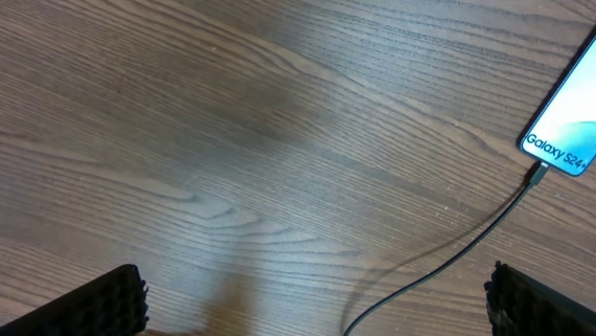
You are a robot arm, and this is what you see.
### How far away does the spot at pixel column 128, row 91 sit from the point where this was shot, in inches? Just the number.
12.2

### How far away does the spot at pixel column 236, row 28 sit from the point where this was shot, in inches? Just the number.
11.4

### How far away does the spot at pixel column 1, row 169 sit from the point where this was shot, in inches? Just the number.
13.2

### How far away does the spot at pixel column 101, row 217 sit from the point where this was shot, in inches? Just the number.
14.0

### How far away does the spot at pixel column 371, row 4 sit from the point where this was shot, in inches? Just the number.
11.1

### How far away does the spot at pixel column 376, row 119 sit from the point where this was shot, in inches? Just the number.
12.4

